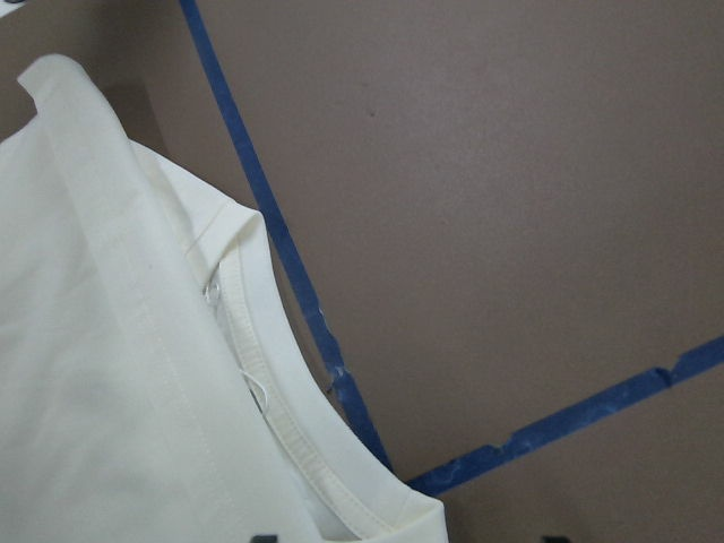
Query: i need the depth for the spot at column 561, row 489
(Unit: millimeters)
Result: 213 mm.
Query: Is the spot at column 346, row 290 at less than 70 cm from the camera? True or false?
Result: True.
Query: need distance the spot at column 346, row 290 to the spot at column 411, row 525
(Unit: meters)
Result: 0.109 m.
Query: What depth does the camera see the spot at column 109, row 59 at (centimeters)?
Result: 34.4 cm.
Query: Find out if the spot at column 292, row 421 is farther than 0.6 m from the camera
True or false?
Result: False.
